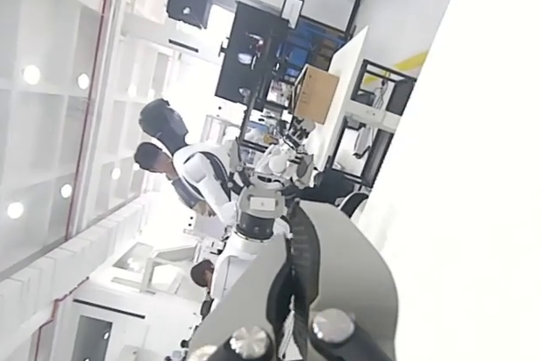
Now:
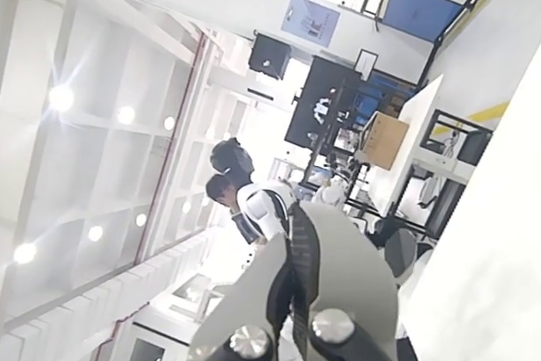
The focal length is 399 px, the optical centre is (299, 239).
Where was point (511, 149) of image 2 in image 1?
[430, 101]
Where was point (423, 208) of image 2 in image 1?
[358, 158]
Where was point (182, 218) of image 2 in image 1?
[113, 185]
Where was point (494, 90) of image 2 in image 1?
[416, 37]
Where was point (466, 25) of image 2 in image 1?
out of view
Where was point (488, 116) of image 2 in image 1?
[413, 64]
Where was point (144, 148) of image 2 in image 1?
[58, 110]
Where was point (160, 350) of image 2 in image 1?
[108, 324]
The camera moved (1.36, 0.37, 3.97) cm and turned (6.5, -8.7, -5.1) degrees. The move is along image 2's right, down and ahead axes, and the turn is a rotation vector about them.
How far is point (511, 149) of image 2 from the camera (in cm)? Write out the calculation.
Match in image 1: (430, 101)
Lens distortion: small
With the camera's turn undone = (430, 101) rotated by (-6.5, 8.7, 5.1) degrees = (506, 158)
Disparity in y = 158 − 149 = 9 px, too small to triangulate
Depth by eye ≈ 55.4 cm
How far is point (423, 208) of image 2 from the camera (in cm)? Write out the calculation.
Match in image 1: (358, 158)
Lens distortion: small
With the camera's turn undone = (358, 158) rotated by (-6.5, 8.7, 5.1) degrees = (426, 211)
Disparity in x = 426 − 423 = 3 px, too small to triangulate
Depth by eye ≈ 263.9 cm
